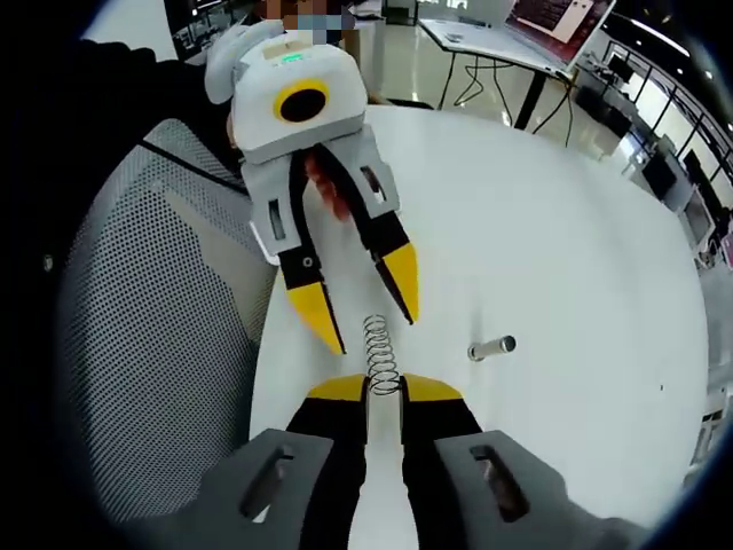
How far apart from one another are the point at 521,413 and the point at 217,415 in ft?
0.921

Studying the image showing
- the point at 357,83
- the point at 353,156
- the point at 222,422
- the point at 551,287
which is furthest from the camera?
the point at 551,287

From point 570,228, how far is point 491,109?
213.7 cm

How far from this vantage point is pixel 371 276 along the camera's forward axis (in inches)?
8.82

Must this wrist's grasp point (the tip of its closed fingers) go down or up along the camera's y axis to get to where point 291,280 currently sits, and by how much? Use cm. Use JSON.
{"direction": "up", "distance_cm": 5.7}

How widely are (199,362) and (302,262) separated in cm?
13.8

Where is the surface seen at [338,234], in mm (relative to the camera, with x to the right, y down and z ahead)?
(-38, -38, 245)

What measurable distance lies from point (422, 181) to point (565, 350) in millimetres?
256

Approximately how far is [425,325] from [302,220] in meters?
0.133

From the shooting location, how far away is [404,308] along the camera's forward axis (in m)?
0.148

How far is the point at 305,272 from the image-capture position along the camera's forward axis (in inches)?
5.23

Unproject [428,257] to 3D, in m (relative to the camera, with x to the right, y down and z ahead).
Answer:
(0.052, -0.014, 0.233)

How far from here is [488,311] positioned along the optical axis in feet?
0.686

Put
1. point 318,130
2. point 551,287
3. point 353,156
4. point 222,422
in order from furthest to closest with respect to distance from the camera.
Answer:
point 551,287
point 222,422
point 353,156
point 318,130

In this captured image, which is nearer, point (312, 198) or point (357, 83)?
point (357, 83)

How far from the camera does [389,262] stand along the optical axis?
141 millimetres

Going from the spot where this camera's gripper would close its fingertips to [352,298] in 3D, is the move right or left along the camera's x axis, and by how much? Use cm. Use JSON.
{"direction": "left", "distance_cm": 2.5}

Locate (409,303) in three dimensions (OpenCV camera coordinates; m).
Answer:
(0.020, 0.019, 0.146)

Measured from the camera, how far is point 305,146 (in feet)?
0.419

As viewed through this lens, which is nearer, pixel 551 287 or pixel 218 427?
pixel 218 427

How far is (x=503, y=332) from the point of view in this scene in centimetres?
20.0

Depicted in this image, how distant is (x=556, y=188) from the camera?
11.33 inches

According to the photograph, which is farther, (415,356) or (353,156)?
(415,356)

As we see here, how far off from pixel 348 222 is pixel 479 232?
142mm

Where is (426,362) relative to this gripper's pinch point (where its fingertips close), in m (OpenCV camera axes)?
(0.039, 0.015, 0.065)

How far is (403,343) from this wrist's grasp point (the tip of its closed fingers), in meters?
0.075

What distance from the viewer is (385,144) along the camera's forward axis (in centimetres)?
30.9
